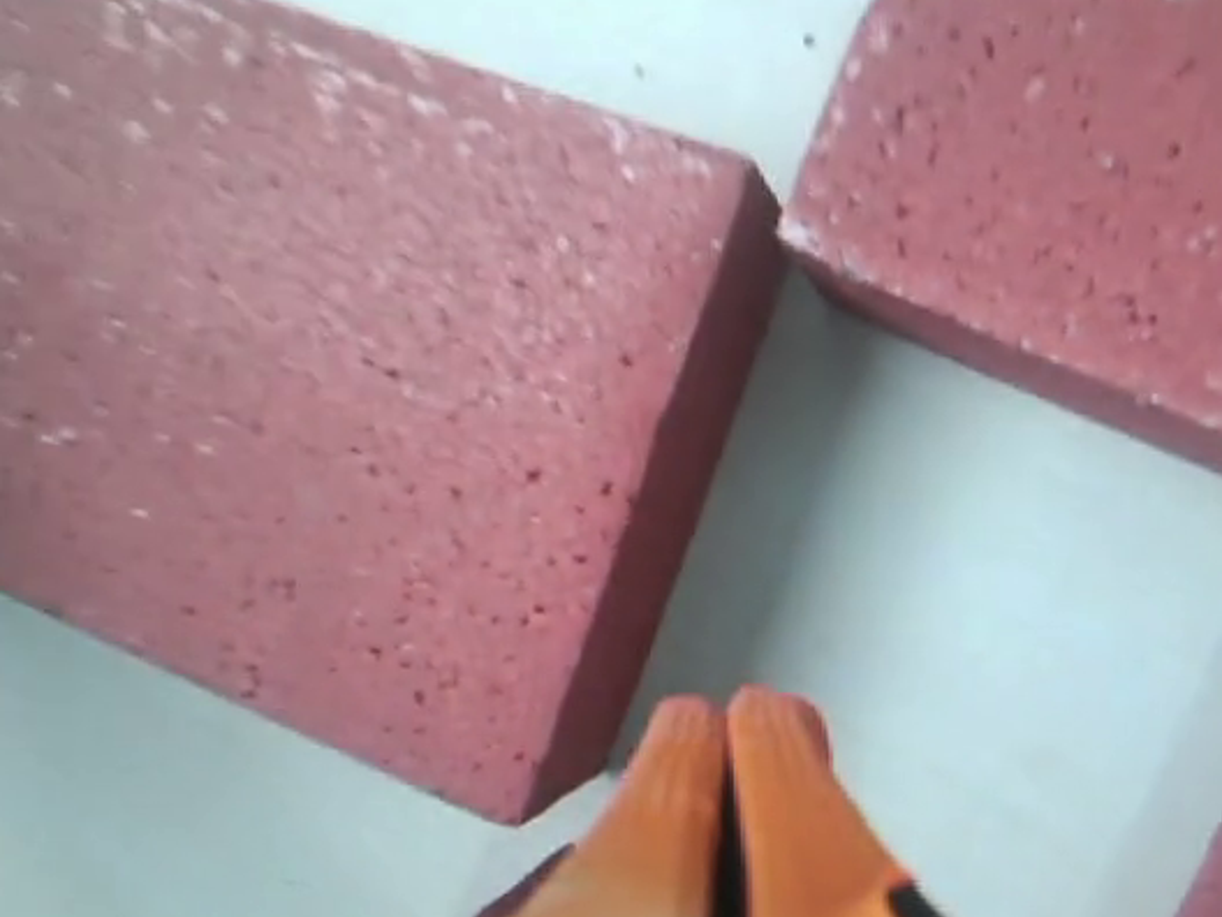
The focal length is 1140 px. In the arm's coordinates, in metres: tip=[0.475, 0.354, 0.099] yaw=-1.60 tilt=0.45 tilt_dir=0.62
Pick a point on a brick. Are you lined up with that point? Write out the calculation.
Brick: at (383, 329)
Going straight down, the gripper lands at: (879, 637)
Offset right in the picture ≈ -0.082 m
Offset up in the picture ≈ 0.056 m
Picture right, in the arm's axes = (cos(yaw), sin(yaw)) = (cos(-1.60), sin(-1.60)) = (-0.029, -1.000)
Picture up, in the arm's axes = (-sin(yaw), cos(yaw)) = (1.000, -0.029)
Move = offset right * picture right + offset up * picture up = -0.082 * (-0.029, -1.000) + 0.056 * (1.000, -0.029) = (0.058, 0.080) m
Target = tip + move = (0.475, 0.354) + (0.058, 0.080) = (0.533, 0.434) m
Length of the move = sqrt(0.058^2 + 0.080^2) = 0.099 m
Lined up (within 0.02 m)? 0.099 >= 0.02, so no
